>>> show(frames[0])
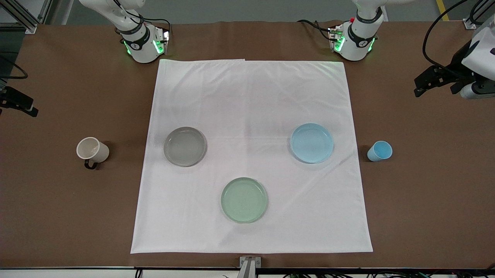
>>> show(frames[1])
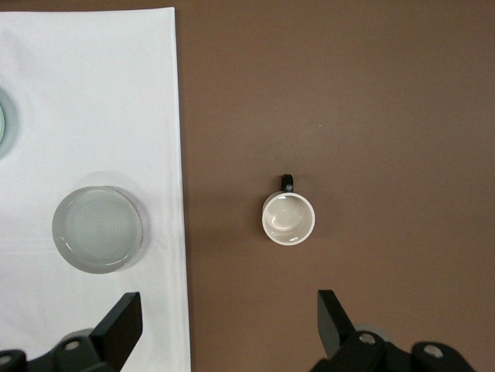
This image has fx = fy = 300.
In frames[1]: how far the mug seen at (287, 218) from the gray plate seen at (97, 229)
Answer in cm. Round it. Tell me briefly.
The distance is about 40 cm.
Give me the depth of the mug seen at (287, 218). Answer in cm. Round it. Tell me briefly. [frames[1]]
Approximately 62 cm.
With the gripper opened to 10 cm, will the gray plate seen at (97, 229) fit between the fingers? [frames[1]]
nope
